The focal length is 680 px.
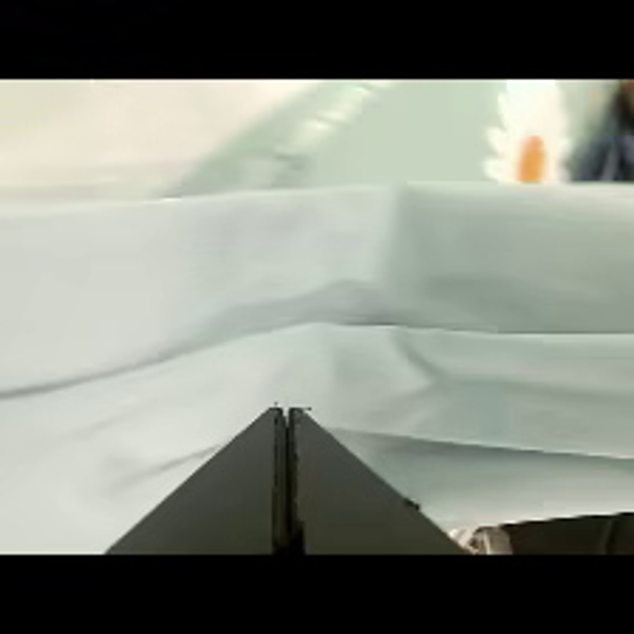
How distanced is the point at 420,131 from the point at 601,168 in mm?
262

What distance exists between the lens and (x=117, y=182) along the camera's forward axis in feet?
0.877

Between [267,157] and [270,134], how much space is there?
0.010 metres

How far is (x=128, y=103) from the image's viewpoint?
262mm

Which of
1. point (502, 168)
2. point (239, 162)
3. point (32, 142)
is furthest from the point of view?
point (502, 168)

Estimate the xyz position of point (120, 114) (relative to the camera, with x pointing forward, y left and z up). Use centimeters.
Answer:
(26.1, 6.7, 8.2)

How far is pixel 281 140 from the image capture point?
0.324 metres

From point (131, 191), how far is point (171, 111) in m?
0.037

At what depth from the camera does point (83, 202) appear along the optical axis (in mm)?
260

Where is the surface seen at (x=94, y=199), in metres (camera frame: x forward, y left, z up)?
(0.264, 0.078, 0.050)

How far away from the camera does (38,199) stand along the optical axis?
0.811ft

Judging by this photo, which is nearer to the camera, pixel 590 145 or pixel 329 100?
pixel 329 100

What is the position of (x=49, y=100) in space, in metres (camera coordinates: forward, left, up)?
(0.240, 0.087, 0.081)

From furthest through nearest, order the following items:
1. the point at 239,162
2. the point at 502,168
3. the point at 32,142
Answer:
the point at 502,168, the point at 239,162, the point at 32,142

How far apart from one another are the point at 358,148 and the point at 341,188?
45mm

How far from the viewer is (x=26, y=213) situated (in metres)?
0.241

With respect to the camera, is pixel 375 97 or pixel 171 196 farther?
pixel 375 97

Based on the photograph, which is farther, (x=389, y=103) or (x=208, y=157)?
(x=389, y=103)

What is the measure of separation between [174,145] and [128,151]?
0.022 meters

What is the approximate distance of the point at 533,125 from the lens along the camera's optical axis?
488 millimetres

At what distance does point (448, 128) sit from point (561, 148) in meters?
0.154

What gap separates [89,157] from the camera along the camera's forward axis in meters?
0.256

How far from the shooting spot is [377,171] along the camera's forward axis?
37.9cm
